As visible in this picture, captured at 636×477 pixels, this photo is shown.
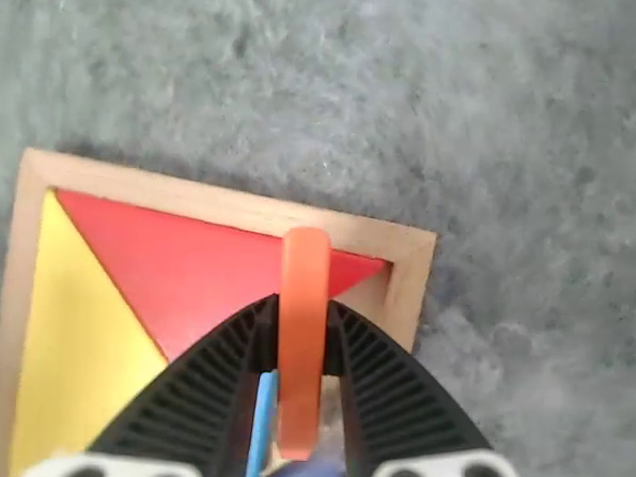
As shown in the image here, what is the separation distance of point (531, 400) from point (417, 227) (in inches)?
2.33

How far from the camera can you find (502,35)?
133 mm

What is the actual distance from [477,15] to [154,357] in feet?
0.437

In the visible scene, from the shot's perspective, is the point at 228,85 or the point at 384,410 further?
the point at 228,85

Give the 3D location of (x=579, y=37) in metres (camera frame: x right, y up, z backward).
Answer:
(0.072, 0.055, -0.130)

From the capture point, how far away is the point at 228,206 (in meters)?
0.136

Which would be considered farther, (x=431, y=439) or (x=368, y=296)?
(x=368, y=296)

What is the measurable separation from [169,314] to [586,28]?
0.141 m

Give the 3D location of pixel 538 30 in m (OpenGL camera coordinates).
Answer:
(0.061, 0.058, -0.132)

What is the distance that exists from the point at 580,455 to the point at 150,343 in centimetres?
12.7

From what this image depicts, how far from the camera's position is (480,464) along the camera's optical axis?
77 millimetres

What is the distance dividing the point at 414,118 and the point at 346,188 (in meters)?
0.028

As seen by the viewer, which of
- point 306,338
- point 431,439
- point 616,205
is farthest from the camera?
point 616,205

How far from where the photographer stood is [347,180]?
141mm

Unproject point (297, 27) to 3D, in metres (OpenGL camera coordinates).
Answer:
(-0.006, 0.061, -0.140)

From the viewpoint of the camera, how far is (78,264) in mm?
142

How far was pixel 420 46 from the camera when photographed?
13.6 centimetres

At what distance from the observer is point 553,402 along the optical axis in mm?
136

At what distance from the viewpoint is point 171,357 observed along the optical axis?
140 mm

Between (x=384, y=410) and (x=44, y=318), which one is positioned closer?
(x=384, y=410)

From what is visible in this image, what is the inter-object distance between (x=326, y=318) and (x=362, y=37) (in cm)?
8.0

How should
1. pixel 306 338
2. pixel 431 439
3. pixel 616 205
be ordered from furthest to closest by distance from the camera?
pixel 616 205, pixel 306 338, pixel 431 439

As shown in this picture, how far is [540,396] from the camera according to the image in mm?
136
